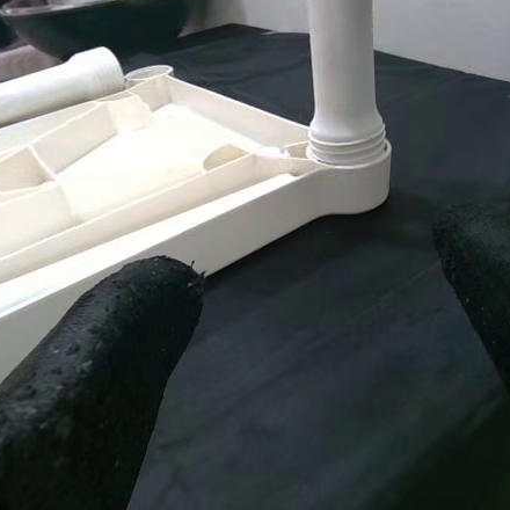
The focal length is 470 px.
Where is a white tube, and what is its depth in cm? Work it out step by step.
Position in the image: (90, 75)
Edge pixels: (15, 78), (27, 118)
Apparent span = √((27 - 15)² + (118 - 78)²) = 42 px
True span ≈ 3.3 cm
Distance = focal length × true span / apparent span = 470 × 3.3 / 42 = 36.9 cm
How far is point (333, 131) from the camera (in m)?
0.249
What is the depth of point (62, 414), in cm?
5.8
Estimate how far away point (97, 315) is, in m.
0.069
